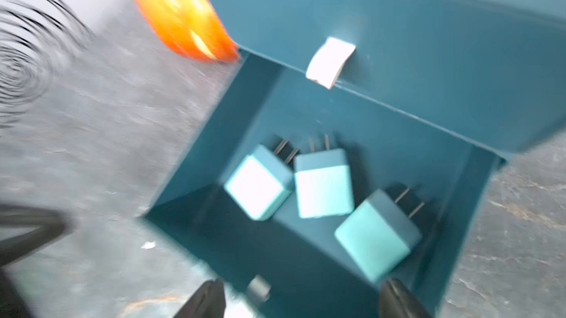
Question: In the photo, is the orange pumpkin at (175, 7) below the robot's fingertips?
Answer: no

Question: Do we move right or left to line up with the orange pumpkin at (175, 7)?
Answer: left

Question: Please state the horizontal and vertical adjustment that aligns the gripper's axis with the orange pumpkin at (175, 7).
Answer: left: 14.5 centimeters; up: 9.0 centimeters

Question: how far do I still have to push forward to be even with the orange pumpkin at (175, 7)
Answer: 26.1 centimeters

